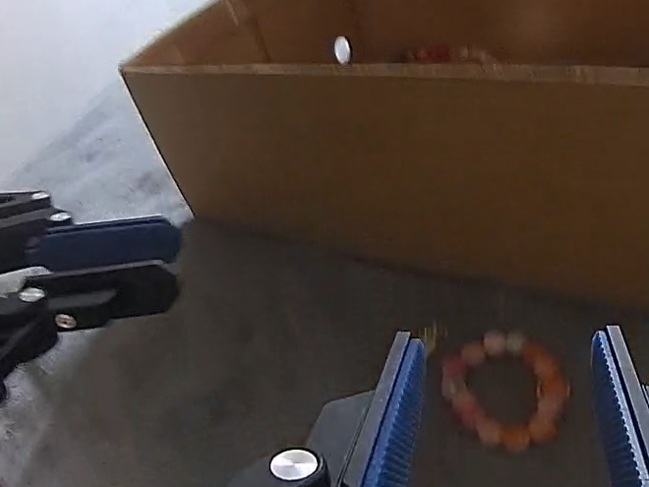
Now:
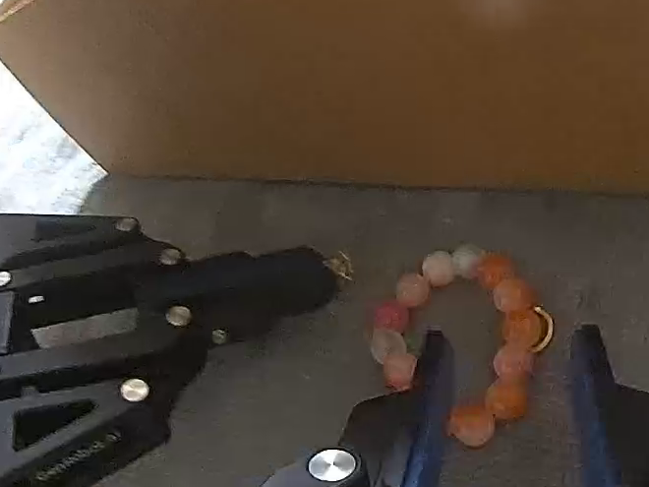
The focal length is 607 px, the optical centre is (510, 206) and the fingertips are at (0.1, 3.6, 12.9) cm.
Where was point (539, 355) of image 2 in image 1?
[557, 401]
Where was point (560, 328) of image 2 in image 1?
[577, 387]
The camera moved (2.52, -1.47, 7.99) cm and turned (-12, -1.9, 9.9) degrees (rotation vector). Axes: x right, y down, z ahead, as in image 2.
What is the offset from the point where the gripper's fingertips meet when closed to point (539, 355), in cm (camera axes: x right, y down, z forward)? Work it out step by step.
In image 1: (557, 401)
Lens distortion: small
With the camera's turn undone = (557, 401) rotated by (12, 1.9, -9.9) degrees = (596, 257)
Disparity in y = 257 - 355 = -98 px
Pixels from centre = 257 - 206 = 51 px
Depth = (focal length * move down - pixels from centre * move ahead) / disparity = (607 * (-1.47) - 51 * 7.99) / (-98) = (-892.29 - 407.49) / (-98) = -1299.78 / (-98) = 13.3 cm
Right of the camera = (x - centre x) * depth / focal length = (539 - 510) * 13.3 / 607 = 0.6 cm
Down from the camera = (y - centre y) * depth / focal length = (355 - 206) * 13.3 / 607 = 3.3 cm
From the fingertips = (right, down, depth) - fingertips = (0.6, 3.3, 13.3) - (0.1, 3.6, 12.9) = (0.5, -0.3, 0.4) cm
Would the fingertips close on that exact spot? yes
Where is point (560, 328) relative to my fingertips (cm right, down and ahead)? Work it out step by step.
In image 1: (577, 387)
Lens distortion: small
With the camera's turn undone = (577, 387) rotated by (12, 1.9, -9.9) degrees = (613, 241)
Disparity in y = 241 - 328 = -87 px
Pixels from centre = 241 - 206 = 35 px
Depth = (focal length * move down - pixels from centre * move ahead) / disparity = (607 * (-1.47) - 35 * 7.99) / (-87) = (-892.29 - 279.65) / (-87) = -1171.94 / (-87) = 13.5 cm
Right of the camera = (x - centre x) * depth / focal length = (560 - 510) * 13.5 / 607 = 1.1 cm
Down from the camera = (y - centre y) * depth / focal length = (328 - 206) * 13.5 / 607 = 2.7 cm
From the fingertips = (right, down, depth) - fingertips = (1.1, 2.7, 13.5) - (0.1, 3.6, 12.9) = (1.0, -0.9, 0.6) cm
Would the fingertips close on that exact spot? maybe
